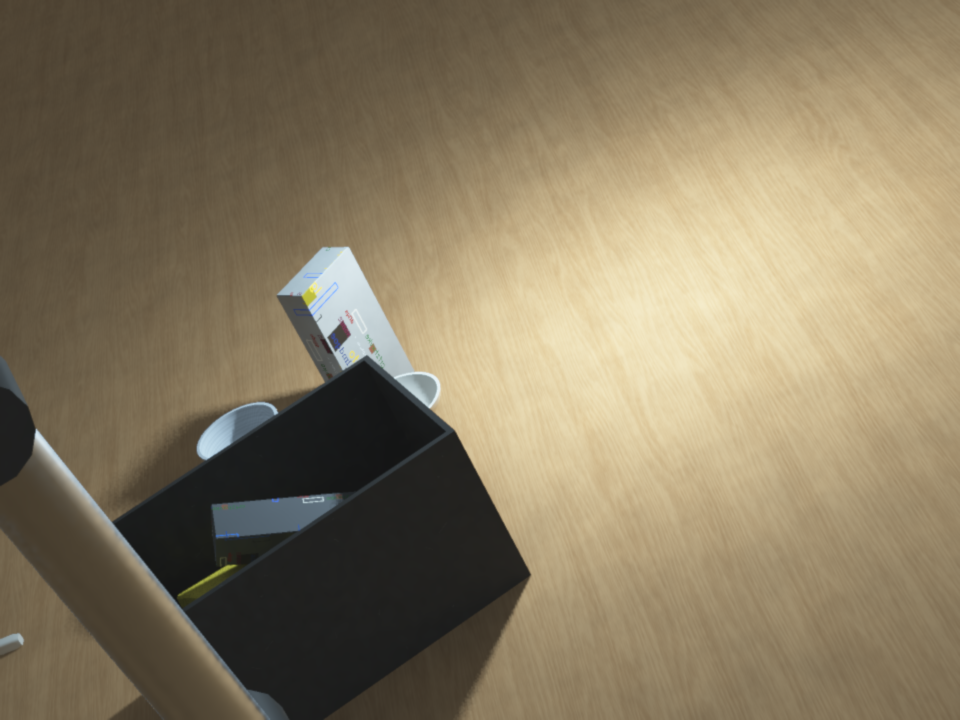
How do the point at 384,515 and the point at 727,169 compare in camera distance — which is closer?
the point at 384,515

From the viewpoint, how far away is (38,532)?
48.40 inches

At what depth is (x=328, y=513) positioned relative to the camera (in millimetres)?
1603

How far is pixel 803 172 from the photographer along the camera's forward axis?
2089 millimetres

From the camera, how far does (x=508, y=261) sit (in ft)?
7.220

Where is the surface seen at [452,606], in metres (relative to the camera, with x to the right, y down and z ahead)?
(-0.024, 0.216, 1.685)

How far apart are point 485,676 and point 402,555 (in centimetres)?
12.5

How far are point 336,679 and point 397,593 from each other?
9.1 cm

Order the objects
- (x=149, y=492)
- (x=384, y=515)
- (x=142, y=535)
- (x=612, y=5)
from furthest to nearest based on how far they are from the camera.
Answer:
1. (x=612, y=5)
2. (x=149, y=492)
3. (x=142, y=535)
4. (x=384, y=515)

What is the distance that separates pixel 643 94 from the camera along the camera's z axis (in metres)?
2.410

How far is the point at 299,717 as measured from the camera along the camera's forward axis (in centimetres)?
165.4

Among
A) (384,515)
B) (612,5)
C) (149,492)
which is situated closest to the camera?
(384,515)

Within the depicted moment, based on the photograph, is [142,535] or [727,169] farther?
[727,169]

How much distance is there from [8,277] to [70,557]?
161.6 cm

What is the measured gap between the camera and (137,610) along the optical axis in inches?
50.27

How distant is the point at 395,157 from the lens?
256.6 centimetres

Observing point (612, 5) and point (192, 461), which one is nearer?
point (192, 461)

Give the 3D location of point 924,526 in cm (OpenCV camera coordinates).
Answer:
(35.9, 13.4, 155.0)

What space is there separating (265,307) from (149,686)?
1.094m

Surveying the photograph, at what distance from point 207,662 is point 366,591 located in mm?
332

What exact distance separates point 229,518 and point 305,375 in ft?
1.600

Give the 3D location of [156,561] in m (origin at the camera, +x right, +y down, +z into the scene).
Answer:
(-0.298, 0.185, 1.766)

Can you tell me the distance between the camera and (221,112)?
297.3 centimetres
